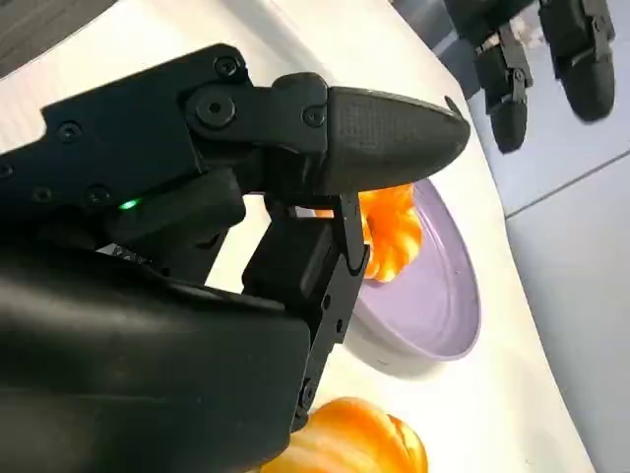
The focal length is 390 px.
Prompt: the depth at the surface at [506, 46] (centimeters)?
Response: 25.4

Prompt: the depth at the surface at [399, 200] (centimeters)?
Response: 25.3

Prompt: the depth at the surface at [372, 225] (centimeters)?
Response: 25.5

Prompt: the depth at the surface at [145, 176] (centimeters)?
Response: 6.1

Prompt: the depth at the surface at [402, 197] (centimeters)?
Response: 25.4

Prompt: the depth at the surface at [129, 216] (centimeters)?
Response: 6.3

